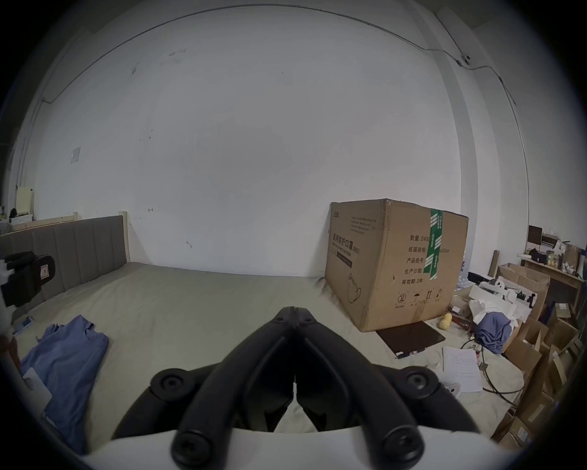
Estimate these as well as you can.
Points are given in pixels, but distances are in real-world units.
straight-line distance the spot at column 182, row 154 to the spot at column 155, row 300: 92 cm
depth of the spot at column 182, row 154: 96 cm
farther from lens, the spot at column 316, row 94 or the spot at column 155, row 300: The spot at column 316, row 94
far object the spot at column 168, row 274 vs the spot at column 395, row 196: The spot at column 395, row 196
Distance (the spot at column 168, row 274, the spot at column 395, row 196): 164 cm
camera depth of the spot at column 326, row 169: 108 cm
